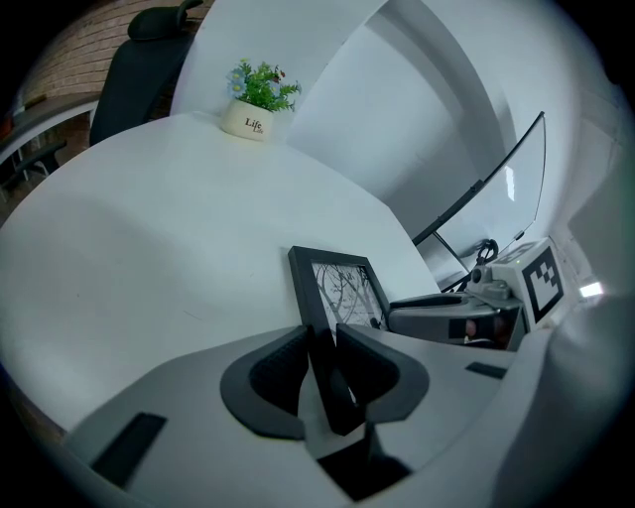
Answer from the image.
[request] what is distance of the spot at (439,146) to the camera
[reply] It's about 57.2 cm away.
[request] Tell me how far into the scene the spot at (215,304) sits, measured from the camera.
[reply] That's 8.8 cm.
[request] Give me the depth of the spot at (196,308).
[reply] Roughly 7.9 cm from the viewpoint.
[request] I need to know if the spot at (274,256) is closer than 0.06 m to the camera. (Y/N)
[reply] N
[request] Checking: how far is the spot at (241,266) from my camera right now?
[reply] Depth: 11.5 cm.
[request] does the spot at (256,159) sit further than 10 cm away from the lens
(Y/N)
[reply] Y
